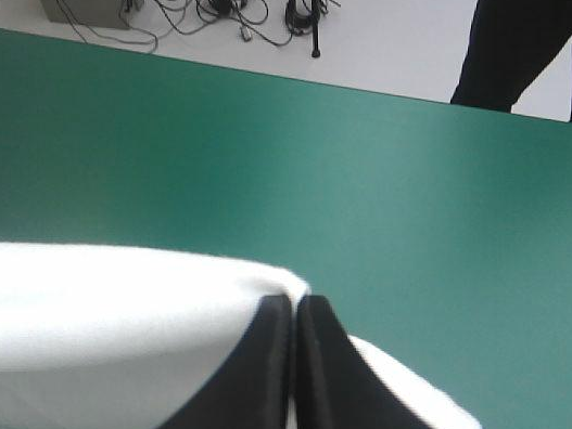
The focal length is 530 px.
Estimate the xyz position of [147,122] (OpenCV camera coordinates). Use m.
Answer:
(-0.178, -0.118, 0.685)

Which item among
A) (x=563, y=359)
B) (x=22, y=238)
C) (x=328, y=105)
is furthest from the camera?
(x=328, y=105)

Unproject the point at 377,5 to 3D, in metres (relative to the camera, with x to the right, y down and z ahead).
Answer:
(0.384, -0.881, 2.233)

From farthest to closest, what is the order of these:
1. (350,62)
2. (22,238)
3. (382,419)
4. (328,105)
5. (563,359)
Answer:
(350,62) > (328,105) > (22,238) > (563,359) > (382,419)

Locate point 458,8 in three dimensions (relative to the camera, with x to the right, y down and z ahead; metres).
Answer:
(0.718, -0.861, 2.211)

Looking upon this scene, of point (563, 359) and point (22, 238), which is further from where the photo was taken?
point (22, 238)

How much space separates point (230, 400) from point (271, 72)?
6.614 feet

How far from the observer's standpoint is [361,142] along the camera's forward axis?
2.166ft

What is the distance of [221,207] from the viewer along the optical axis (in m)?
0.609

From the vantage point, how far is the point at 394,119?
0.680 m

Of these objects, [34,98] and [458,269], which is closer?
[458,269]

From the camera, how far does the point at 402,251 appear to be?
572mm

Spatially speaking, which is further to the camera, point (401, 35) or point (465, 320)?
point (401, 35)

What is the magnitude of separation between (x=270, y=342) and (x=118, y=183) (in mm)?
572

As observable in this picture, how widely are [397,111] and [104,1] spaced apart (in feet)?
5.731

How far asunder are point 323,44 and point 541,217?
65.21 inches

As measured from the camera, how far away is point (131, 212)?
1.990 ft

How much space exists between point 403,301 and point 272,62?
1.656m

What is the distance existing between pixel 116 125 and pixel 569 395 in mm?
577

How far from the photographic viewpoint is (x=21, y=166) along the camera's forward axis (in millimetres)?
648

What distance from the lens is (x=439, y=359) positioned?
0.507m

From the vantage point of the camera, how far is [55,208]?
2.009ft

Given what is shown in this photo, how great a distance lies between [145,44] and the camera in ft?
6.887
